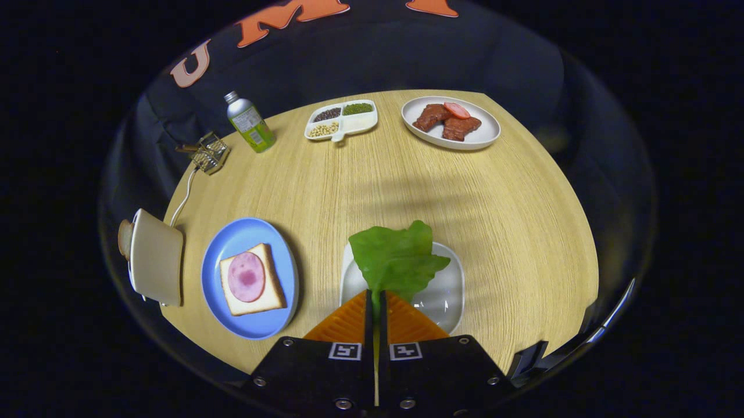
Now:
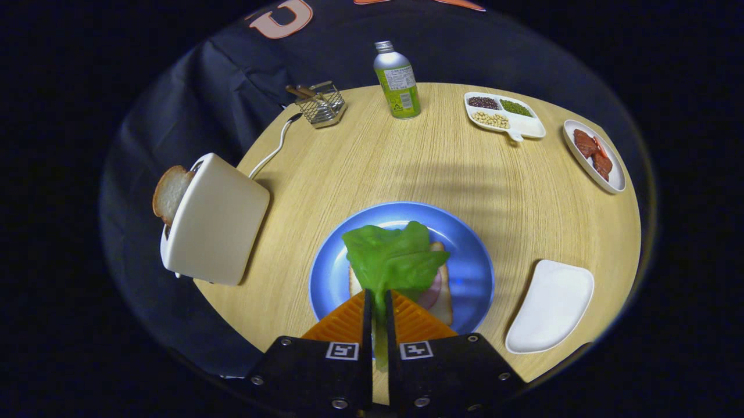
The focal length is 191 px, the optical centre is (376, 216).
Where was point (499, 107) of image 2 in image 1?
[339, 114]
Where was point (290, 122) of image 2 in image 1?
[194, 171]
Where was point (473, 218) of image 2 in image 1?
[292, 220]
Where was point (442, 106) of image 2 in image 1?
[293, 130]
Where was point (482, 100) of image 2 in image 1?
[328, 112]
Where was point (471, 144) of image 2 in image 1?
[302, 159]
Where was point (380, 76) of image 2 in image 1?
[232, 123]
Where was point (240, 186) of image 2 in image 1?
[163, 232]
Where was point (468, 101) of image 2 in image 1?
[314, 118]
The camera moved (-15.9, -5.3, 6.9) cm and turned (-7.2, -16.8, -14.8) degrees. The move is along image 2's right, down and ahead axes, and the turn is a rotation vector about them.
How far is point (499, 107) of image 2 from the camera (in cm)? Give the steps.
In image 1: (339, 114)
Lens distortion: too large to triangulate
Depth by eye ≈ 27.2 cm
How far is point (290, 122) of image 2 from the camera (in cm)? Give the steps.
In image 1: (194, 171)
Lens distortion: too large to triangulate
Depth by eye ≈ 47.8 cm
